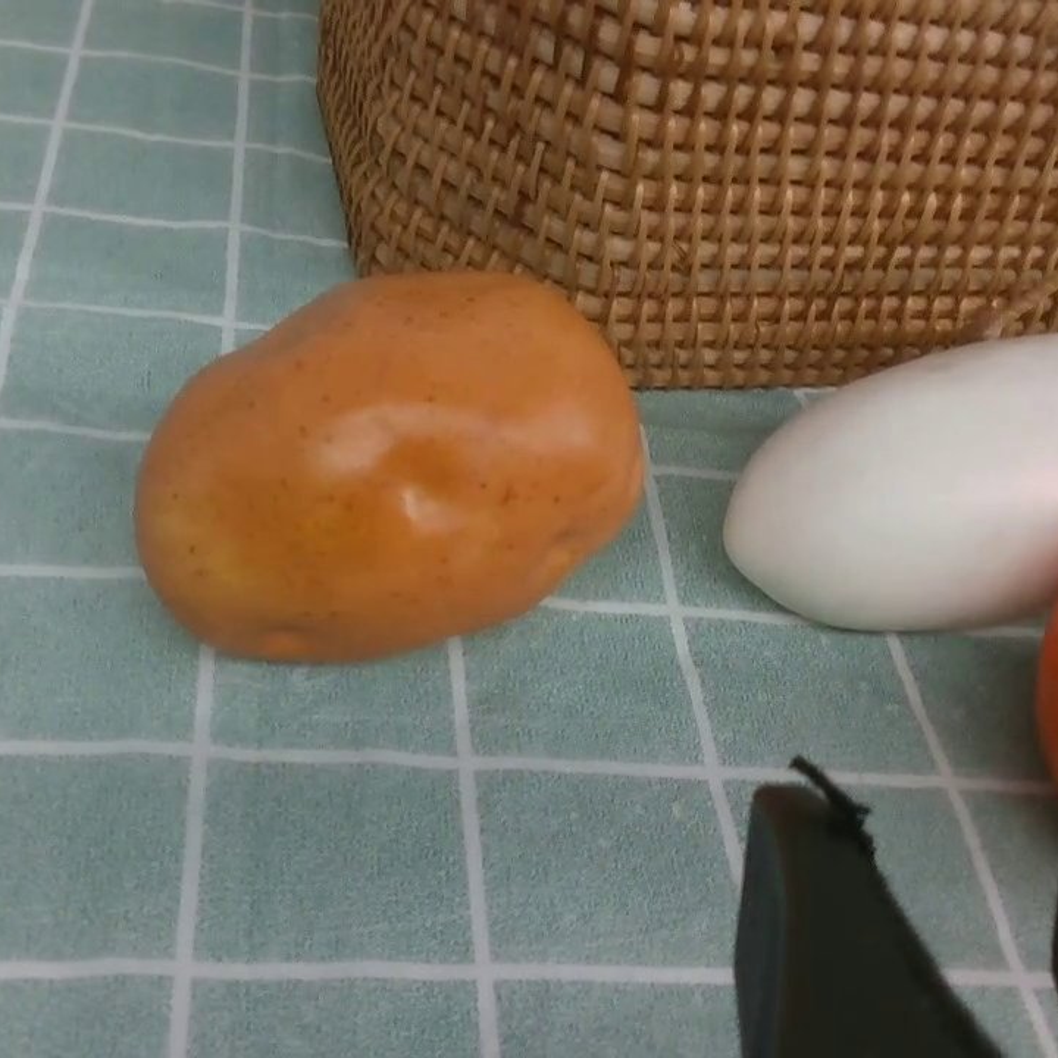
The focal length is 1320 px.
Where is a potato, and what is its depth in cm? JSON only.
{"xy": [390, 463], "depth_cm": 21.6}
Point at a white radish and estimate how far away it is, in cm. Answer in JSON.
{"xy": [992, 478], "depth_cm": 26.0}
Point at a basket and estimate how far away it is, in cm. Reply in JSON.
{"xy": [816, 163], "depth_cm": 28.4}
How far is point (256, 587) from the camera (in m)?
0.22
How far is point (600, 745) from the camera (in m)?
0.25
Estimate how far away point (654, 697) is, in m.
0.26
